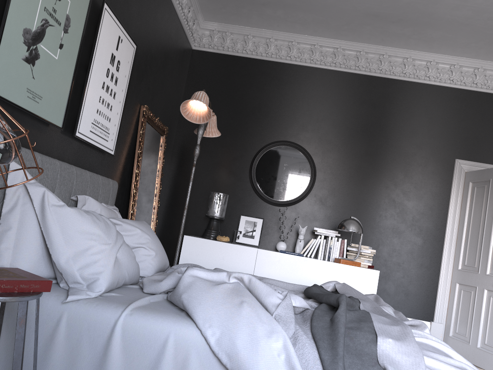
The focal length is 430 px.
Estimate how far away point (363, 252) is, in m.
5.491
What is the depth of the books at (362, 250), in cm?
551.4
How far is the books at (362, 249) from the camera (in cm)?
553.7
